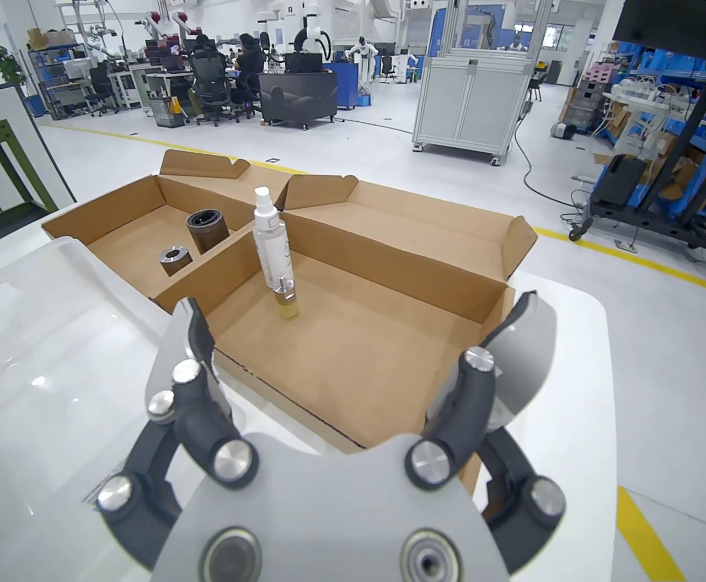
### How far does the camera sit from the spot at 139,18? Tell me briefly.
Around 445.1 cm.

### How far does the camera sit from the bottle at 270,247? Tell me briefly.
Around 31.7 cm.

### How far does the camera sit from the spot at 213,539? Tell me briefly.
Around 4.6 cm.

